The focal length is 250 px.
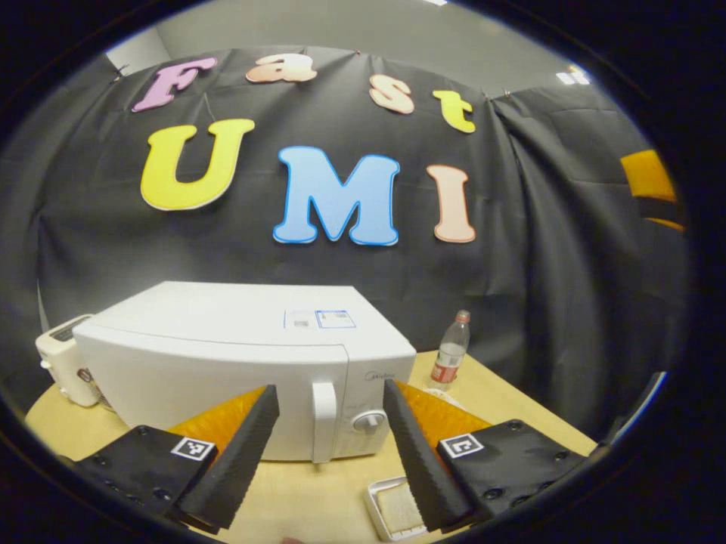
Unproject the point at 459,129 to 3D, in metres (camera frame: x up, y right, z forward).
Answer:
(0.638, 0.413, 0.753)

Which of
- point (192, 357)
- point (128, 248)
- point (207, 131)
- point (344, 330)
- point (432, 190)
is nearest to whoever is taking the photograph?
point (192, 357)

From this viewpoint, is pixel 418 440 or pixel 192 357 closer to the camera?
pixel 418 440

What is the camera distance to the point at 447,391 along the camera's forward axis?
492 millimetres

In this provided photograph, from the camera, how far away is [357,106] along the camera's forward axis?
0.614 metres

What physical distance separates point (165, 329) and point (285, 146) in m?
0.605

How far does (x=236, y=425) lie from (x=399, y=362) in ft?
0.611

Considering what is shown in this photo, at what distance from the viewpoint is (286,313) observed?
12.31 inches

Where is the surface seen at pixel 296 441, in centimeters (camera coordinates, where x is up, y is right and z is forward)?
(-24.6, -7.3, 22.7)

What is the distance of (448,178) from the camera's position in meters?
0.746

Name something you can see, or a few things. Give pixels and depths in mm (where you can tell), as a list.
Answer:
- boxy white microwave oven [250, 363]: 189 mm
- round wooden table [522, 400]

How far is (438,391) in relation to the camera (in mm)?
484

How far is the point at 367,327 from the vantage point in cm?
29.4

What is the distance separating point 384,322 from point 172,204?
608 mm

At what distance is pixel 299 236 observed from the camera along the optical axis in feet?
2.026

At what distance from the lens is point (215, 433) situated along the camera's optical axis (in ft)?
0.227

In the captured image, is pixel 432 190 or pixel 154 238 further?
pixel 432 190

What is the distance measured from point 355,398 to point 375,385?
28 mm
